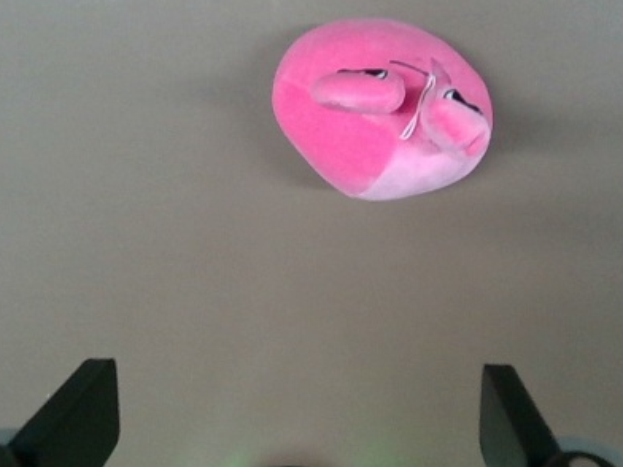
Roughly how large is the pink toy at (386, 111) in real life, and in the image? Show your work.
True span ≈ 16.8 cm
Opposite edges: (307, 32), (455, 180)
Span in pixels = sqrt((455 - 307)^2 + (180 - 32)^2) = 209 px
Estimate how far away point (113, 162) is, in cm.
61.1
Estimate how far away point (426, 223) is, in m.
0.607
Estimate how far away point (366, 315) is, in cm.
63.5
